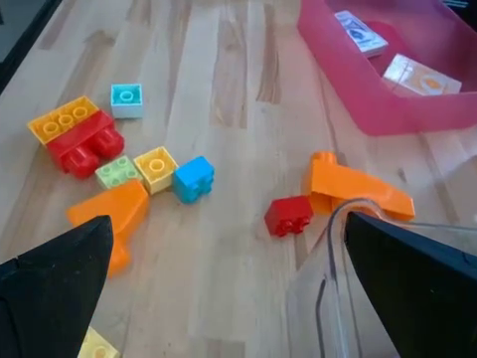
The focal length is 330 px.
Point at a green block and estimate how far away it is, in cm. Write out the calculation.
Pixel: (118, 172)
Endpoints: (97, 177), (134, 167)
Size in the image = sqrt((134 - 97)**2 + (177 - 167)**2) = 38 px
True size ~ 3.3 cm
Depth = focal length * true size / size in the image = 330 * 3.3 / 38 = 28.7 cm
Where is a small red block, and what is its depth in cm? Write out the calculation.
Pixel: (288, 215)
Endpoints: (266, 221), (312, 210)
Size in the image = sqrt((312 - 266)**2 + (221 - 210)**2) = 47 px
True size ~ 4.1 cm
Depth = focal length * true size / size in the image = 330 * 4.1 / 47 = 28.8 cm
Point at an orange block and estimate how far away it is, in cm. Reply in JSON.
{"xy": [120, 203], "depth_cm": 26.0}
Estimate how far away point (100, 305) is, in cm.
24.3
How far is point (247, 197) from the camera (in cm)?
31.2
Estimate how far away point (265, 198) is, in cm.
31.5
